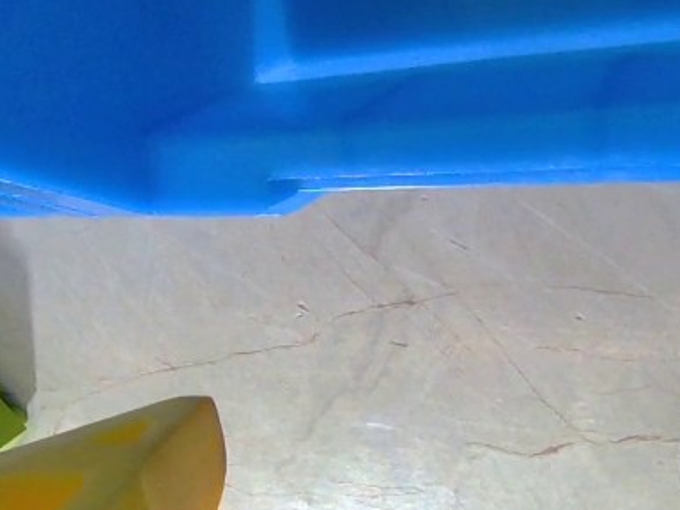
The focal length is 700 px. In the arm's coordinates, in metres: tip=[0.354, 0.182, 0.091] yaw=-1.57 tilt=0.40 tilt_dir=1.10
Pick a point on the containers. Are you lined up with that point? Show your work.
Containers: pixel (592, 126)
Spot straight below the gripper: (569, 234)
Gap right in the picture ≈ 0.013 m
Gap up in the picture ≈ 0.039 m
Picture right, in the arm's axes = (cos(yaw), sin(yaw)) = (cos(-1.57), sin(-1.57)) = (0.001, -1.000)
Picture up, in the arm's axes = (-sin(yaw), cos(yaw)) = (1.000, 0.001)
Move = gap right × picture right + gap up × picture up = 0.013 × (0.001, -1.000) + 0.039 × (1.000, 0.001) = (0.039, -0.013) m
New position = tip + move = (0.354, 0.182) + (0.039, -0.013) = (0.393, 0.169) m
Length of the move = √(0.039² + (-0.013)²) = 0.041 m
Lined up (within 0.02 m)? 0.041 ≥ 0.02, so no
